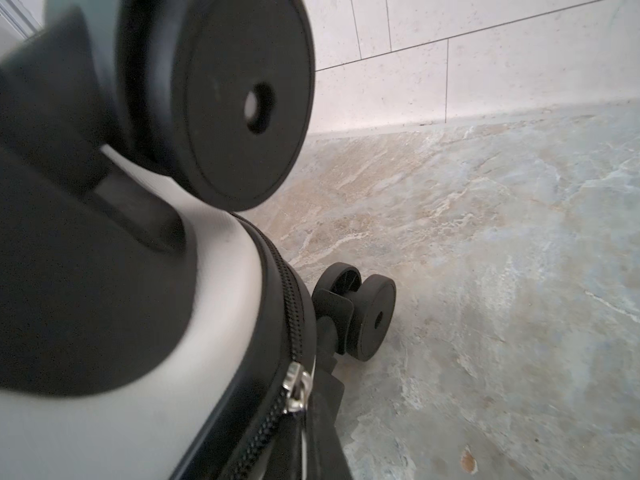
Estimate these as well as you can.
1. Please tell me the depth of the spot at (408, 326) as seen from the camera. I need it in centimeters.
20.8
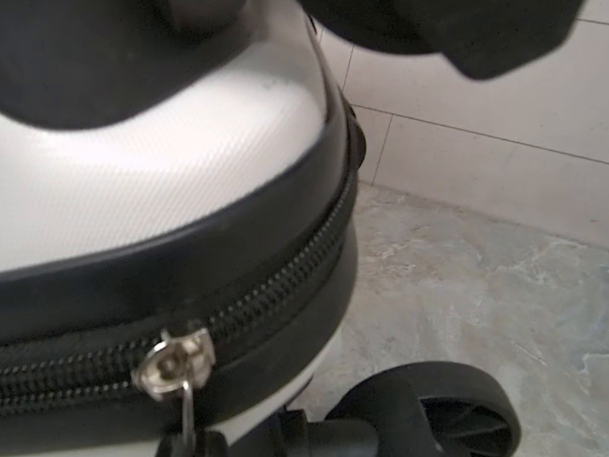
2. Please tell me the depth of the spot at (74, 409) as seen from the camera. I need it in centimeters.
9.2
